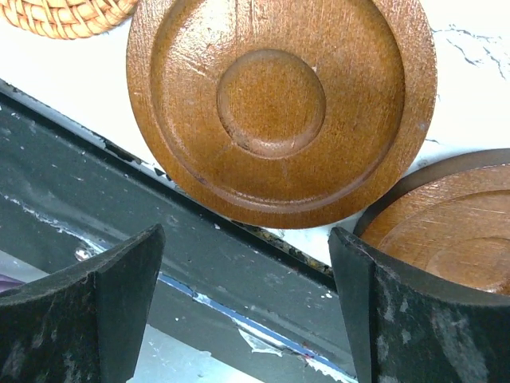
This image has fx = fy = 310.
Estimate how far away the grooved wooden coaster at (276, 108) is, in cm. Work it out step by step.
Physical size: about 10.8 cm
Edge pixels: (135, 114), (431, 114)
Size in pixels = 431 - 135 = 296 px
Depth = focal length * physical size / size in pixels = 310 * 10.8 / 296 = 11.3 cm
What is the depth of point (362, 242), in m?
0.119
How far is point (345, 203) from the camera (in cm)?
12.5
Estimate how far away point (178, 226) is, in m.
0.173
